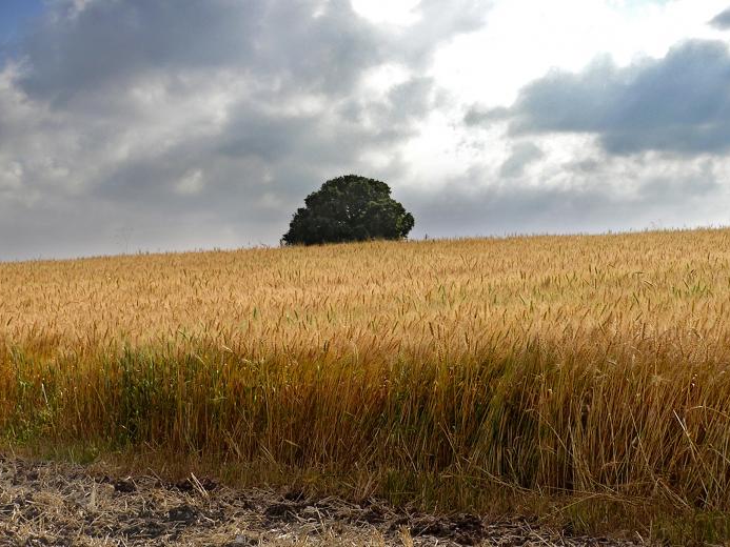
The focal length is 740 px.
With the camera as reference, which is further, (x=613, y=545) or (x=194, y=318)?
(x=194, y=318)

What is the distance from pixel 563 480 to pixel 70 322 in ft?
15.6

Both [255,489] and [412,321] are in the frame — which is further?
[412,321]

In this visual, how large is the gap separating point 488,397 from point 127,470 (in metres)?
2.39

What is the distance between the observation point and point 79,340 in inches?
239

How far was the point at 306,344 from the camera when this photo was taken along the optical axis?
16.3 feet

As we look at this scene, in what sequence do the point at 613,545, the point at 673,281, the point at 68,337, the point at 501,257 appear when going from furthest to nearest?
the point at 501,257, the point at 673,281, the point at 68,337, the point at 613,545

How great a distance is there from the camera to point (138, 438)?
5304 millimetres

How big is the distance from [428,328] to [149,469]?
2.04 meters

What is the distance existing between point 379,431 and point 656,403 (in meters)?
1.62

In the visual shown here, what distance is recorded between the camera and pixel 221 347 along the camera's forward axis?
16.8ft

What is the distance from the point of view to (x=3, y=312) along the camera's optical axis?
27.1ft

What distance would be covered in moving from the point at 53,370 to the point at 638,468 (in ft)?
14.4

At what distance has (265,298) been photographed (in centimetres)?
837

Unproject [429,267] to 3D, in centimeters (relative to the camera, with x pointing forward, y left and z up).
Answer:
(1394, -121, 11)

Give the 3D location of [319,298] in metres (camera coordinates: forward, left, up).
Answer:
(8.17, 0.50, -0.27)

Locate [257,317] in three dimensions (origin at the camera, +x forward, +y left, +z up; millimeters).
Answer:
(6384, 922, -375)

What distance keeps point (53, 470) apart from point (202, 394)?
112cm

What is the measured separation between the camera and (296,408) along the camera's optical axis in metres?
4.78

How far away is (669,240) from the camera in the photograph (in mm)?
20719

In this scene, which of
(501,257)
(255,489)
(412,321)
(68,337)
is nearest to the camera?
(255,489)

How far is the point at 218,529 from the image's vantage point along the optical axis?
3.93 m

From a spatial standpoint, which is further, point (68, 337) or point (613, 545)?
point (68, 337)
